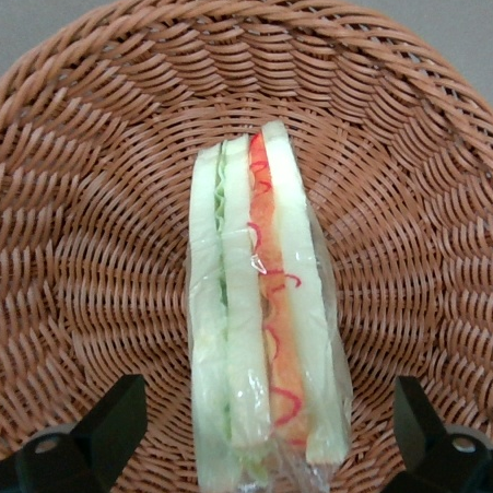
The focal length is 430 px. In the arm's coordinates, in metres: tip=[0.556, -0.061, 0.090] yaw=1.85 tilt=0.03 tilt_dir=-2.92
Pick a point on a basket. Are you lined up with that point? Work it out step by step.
Basket: pixel (444, 241)
Going straight down, the gripper lands at: (273, 383)
Gap right in the image ≈ 0.088 m
Gap up in the image ≈ 0.046 m
Image right, in the arm's axes = (cos(yaw), sin(yaw)) = (cos(1.85), sin(1.85)) = (-0.276, 0.961)
Image up, in the arm's axes = (-sin(yaw), cos(yaw)) = (-0.961, -0.276)
Move = gap right · image right + gap up · image up = 0.088 · (-0.276, 0.961) + 0.046 · (-0.961, -0.276) = (-0.068, 0.072) m
Goal = tip + move = (0.556, -0.061) + (-0.068, 0.072) = (0.488, 0.011) m
Length of the move = √((-0.068)² + 0.072²) = 0.099 m
Lined up (within 0.02 m)? 0.099 ≥ 0.02, so no
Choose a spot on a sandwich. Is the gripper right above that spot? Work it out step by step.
Sandwich: pixel (263, 319)
Going straight down, the gripper lands at: (273, 383)
Gap right in the image ≈ -0.001 m
Gap up in the image ≈ 0.030 m
Image right, in the arm's axes = (cos(yaw), sin(yaw)) = (cos(1.85), sin(1.85)) = (-0.276, 0.961)
Image up, in the arm's axes = (-sin(yaw), cos(yaw)) = (-0.961, -0.276)
Move = gap right · image right + gap up · image up = -0.001 · (-0.276, 0.961) + 0.030 · (-0.961, -0.276) = (-0.029, -0.009) m
Goal = tip + move = (0.556, -0.061) + (-0.029, -0.009) = (0.527, -0.070) m
Length of the move = √((-0.029)² + (-0.009)²) = 0.030 m
Lined up (within 0.02 m)? 0.030 ≥ 0.02, so no
